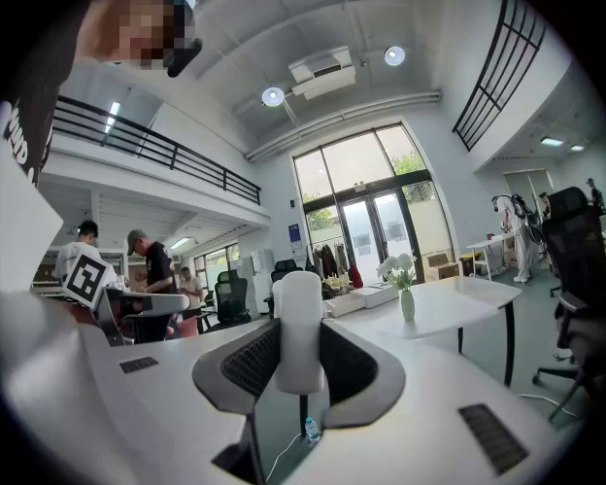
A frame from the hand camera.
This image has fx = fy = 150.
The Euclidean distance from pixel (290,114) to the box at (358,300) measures 4.63 metres.
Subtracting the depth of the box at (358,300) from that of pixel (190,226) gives 2.52 metres.
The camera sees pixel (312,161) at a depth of 4.10 metres.
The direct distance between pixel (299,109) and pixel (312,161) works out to 1.70 metres.
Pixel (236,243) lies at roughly 4.70 metres from the camera.
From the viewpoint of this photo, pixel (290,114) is 3.26 metres away.
